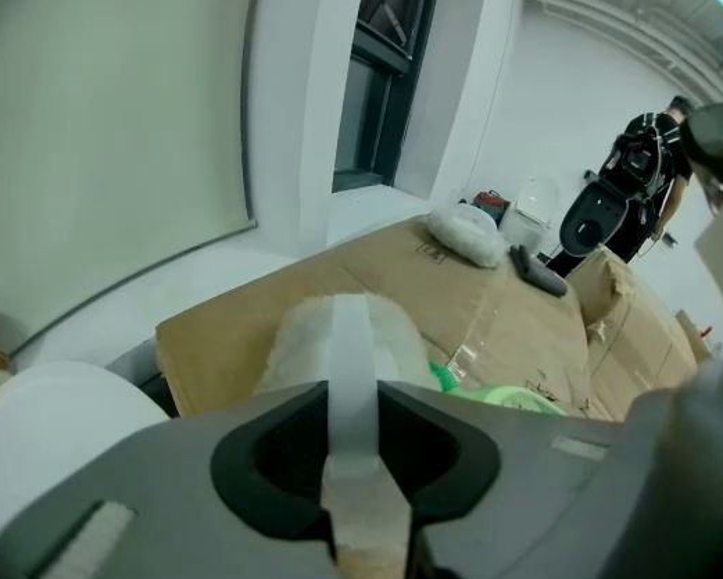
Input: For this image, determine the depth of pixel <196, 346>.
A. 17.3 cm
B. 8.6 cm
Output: A
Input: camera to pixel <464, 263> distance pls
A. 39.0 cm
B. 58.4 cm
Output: A
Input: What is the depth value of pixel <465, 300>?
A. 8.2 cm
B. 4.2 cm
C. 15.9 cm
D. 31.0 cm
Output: D
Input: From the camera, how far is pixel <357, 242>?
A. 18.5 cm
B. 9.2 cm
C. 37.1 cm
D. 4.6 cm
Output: C
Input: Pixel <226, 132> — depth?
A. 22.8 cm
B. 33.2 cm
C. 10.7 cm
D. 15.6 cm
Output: B
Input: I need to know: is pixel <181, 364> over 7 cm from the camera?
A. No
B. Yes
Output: B
